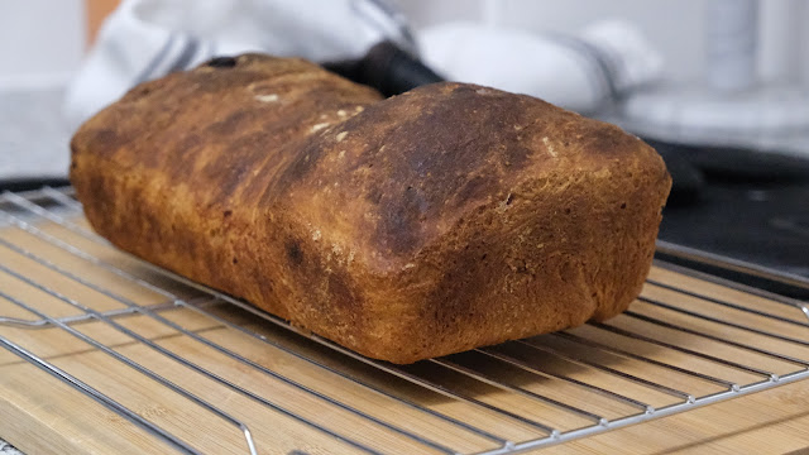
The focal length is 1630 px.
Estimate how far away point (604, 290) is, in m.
0.60
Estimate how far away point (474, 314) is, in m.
0.57
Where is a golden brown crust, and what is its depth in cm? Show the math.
Position in the image: (374, 202)
Edges: (76, 162), (652, 243)
Apparent size = sqrt((652 - 76)**2 + (243 - 162)**2) = 582 px
True size ~ 21.0 cm
Distance from the camera = focal length * true size / apparent size = 1630 * 21.0 / 582 = 58.8 cm
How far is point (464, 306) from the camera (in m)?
0.57
